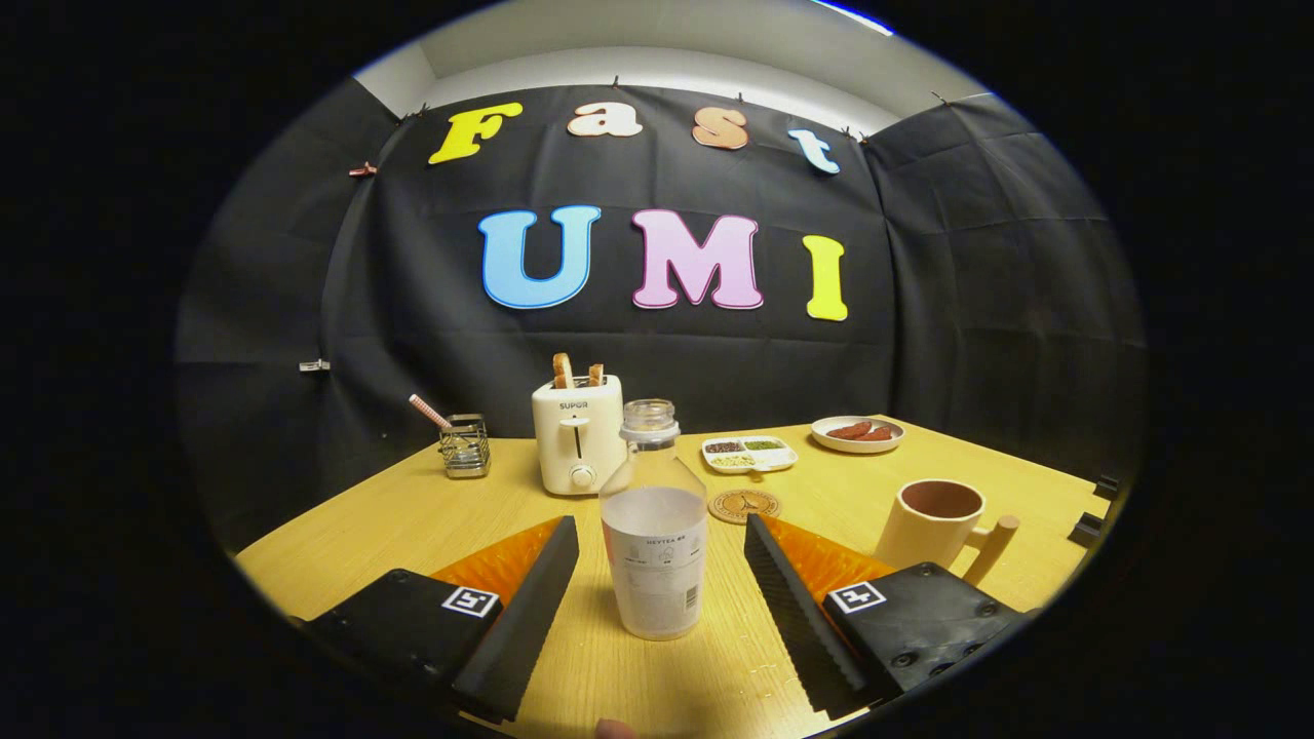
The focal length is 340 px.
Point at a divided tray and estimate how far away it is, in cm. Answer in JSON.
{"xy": [748, 454], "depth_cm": 56.2}
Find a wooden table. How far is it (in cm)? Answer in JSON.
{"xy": [411, 523], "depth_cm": 30.9}
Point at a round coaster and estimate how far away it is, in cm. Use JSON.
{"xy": [744, 505], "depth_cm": 41.3}
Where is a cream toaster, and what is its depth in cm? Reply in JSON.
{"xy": [577, 435], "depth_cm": 41.2}
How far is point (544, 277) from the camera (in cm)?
72.4
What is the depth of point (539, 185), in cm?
69.4
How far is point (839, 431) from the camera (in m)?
0.642
